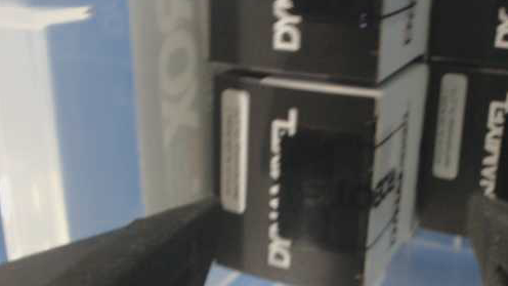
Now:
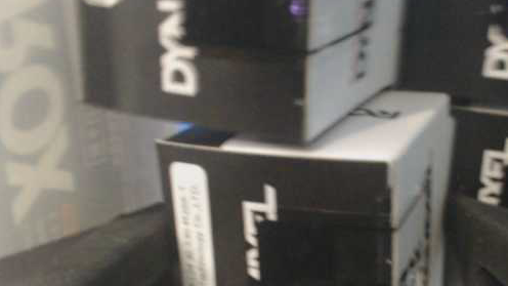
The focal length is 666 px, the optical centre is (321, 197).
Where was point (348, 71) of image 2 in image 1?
[402, 36]
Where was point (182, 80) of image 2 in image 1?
[289, 40]
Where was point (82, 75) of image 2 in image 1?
[210, 39]
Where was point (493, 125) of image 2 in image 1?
[498, 82]
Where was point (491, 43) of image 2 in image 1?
[500, 21]
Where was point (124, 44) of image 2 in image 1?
[246, 15]
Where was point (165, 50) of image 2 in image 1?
[277, 19]
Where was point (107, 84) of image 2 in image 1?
[229, 45]
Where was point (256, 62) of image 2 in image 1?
[344, 24]
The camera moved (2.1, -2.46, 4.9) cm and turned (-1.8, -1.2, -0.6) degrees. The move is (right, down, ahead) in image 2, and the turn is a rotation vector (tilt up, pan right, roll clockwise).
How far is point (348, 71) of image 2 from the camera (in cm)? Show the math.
Same point in image 1: (402, 36)
Lens distortion: small
Without the rotation = (402, 36) rotated by (1.8, 1.2, 0.6) degrees = (419, 14)
Shift in x = 419 - 348 = 71 px
Pixels from centre = 419 - 321 = 98 px
Depth = (focal length * move right - pixels from centre * move ahead) / shift = (666 * 2.1 - 98 * 4.9) / 71 = (1398.6 - 480.2) / 71 = 918.4 / 71 = 12.9 cm
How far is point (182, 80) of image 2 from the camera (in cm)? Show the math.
Same point in image 1: (289, 40)
Lens distortion: small
Without the rotation = (289, 40) rotated by (1.8, 1.2, 0.6) degrees = (305, 18)
Shift in x = 305 - 182 = 123 px
Pixels from centre = 305 - 321 = -16 px
Depth = (focal length * move right - pixels from centre * move ahead) / shift = (666 * 2.1 - (-16) * 4.9) / 123 = (1398.6 - (-78.4)) / 123 = 1477 / 123 = 12.0 cm
